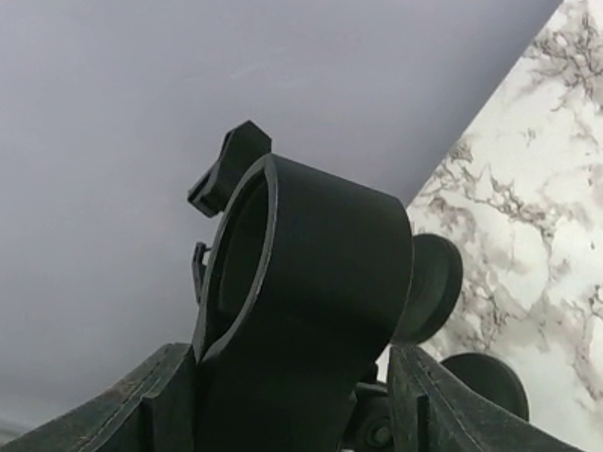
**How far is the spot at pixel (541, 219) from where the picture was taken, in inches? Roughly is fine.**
I'd say 18 inches.

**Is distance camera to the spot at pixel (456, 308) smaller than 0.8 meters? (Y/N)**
Y

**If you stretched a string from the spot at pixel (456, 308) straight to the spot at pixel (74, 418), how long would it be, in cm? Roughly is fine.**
Estimated: 44 centimeters.

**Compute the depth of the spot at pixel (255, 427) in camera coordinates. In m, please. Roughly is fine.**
The spot at pixel (255, 427) sits about 0.14 meters away.

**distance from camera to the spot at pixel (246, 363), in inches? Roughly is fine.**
I'd say 5 inches.

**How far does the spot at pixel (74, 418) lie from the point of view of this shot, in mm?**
Approximately 95 millimeters.

